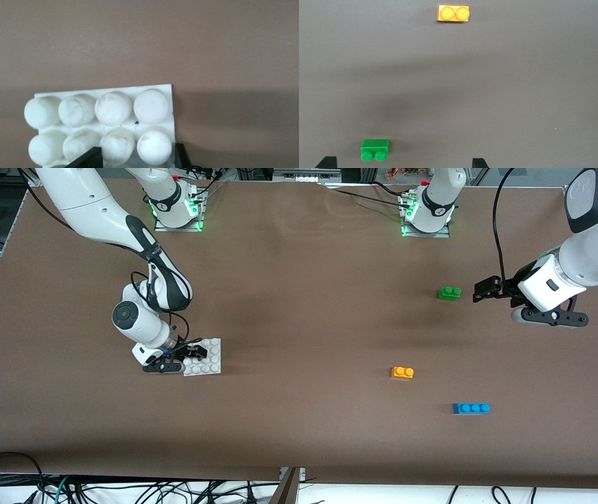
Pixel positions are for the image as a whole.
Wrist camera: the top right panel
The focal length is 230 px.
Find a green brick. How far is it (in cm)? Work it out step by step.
Pixel: (375, 150)
Edge pixels: (360, 150), (388, 150)
Apparent size = 388 − 360 = 28 px
Physical size ≈ 6.6 cm
Depth = focal length × physical size / apparent size = 230 × 6.6 / 28 = 54.2 cm
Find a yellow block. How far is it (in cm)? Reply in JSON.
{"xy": [453, 13], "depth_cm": 46.1}
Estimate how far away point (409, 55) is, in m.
0.523
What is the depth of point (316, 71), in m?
0.517
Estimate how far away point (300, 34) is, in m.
0.495
